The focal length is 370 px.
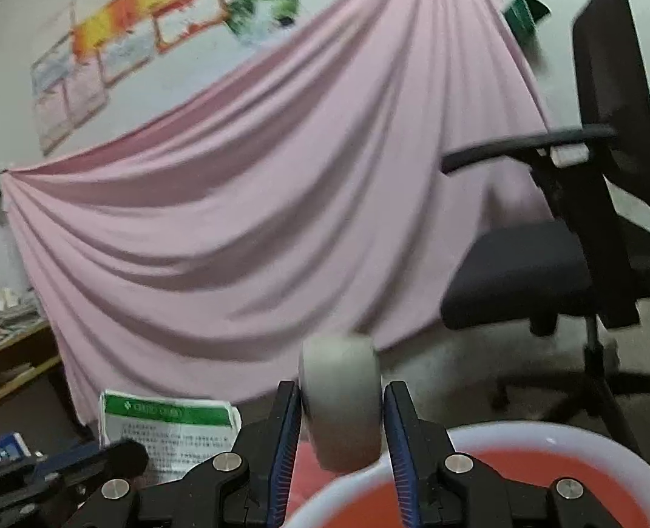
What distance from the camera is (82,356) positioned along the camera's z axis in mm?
1096

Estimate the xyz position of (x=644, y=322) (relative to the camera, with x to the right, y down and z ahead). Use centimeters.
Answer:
(111.1, 17.6, 93.0)

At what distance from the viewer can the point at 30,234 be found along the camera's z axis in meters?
1.094

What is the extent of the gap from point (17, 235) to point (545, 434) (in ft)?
5.321

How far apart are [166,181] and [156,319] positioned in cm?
43.2

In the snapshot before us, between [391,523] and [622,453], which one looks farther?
[391,523]

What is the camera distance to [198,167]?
1.048 m

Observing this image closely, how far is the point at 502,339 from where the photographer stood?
106.0 cm

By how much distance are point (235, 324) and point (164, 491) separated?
1047 millimetres

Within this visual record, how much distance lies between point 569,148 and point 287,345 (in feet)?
2.974

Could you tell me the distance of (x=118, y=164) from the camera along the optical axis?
1.064 meters

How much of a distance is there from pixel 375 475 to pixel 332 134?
89.2 cm

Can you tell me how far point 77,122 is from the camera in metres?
1.118

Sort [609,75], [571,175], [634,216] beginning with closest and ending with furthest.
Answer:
[571,175] → [609,75] → [634,216]

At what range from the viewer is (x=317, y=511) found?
0.794ft

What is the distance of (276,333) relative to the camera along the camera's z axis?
1.064 meters

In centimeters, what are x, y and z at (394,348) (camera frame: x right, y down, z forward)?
(21.3, 25.9, 111.4)

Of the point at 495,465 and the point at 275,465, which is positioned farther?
the point at 495,465

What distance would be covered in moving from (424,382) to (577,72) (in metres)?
1.001

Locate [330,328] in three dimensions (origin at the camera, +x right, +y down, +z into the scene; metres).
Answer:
(0.015, 0.180, 1.043)

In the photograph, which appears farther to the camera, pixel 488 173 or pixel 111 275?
pixel 111 275

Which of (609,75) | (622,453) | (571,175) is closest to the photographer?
(622,453)

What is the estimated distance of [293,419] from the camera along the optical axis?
9.3cm
